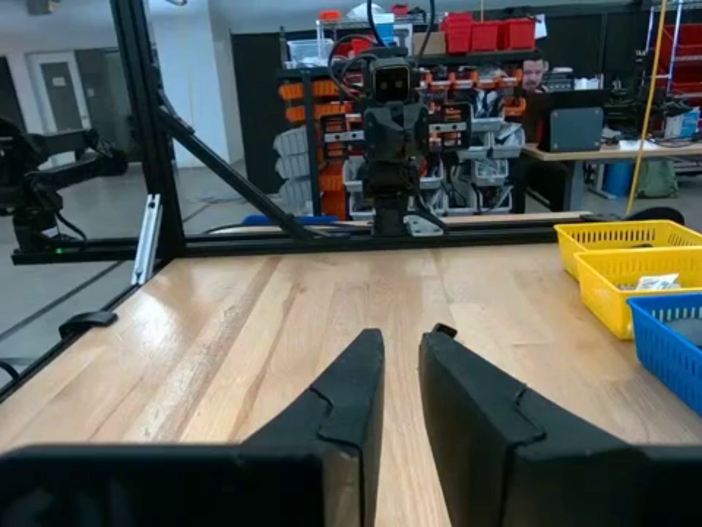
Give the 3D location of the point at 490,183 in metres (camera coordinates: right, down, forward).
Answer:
(0.679, -0.387, 2.284)

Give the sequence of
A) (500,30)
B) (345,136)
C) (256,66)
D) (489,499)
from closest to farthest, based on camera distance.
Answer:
(489,499)
(500,30)
(345,136)
(256,66)

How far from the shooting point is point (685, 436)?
1.093ft

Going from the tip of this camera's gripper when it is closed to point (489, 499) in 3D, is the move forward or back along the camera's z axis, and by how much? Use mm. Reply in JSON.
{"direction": "back", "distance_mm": 44}

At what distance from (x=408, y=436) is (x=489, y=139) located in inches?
82.16

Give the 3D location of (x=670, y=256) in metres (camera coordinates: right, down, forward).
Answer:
(0.362, -0.007, 0.527)

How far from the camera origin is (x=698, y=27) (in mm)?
3892

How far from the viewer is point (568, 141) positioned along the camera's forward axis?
2.165m

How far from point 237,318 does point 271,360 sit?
0.113 metres

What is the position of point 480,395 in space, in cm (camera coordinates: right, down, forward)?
(1.9, 2.0, 7.0)

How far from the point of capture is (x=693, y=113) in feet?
7.303

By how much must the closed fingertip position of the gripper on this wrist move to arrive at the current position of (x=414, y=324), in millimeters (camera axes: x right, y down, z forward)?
(60, 48, 414)

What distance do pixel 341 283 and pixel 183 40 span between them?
4.635 meters

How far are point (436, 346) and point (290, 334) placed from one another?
0.438 m

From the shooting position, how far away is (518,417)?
0.063 metres

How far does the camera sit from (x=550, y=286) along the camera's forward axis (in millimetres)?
591

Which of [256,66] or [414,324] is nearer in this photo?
[414,324]

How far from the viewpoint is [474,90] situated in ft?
7.243

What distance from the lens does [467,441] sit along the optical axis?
7.3 cm

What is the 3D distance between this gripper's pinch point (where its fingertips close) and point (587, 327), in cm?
45.3

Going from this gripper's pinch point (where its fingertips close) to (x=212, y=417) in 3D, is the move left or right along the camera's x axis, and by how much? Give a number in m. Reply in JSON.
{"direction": "left", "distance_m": 0.126}

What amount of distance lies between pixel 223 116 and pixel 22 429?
4623mm

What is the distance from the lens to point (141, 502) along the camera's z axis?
0.114 feet

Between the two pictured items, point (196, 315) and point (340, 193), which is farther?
point (340, 193)

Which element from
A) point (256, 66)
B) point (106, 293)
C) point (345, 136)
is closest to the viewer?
point (106, 293)

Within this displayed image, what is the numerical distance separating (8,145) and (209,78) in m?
4.241

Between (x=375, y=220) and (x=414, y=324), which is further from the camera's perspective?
(x=375, y=220)
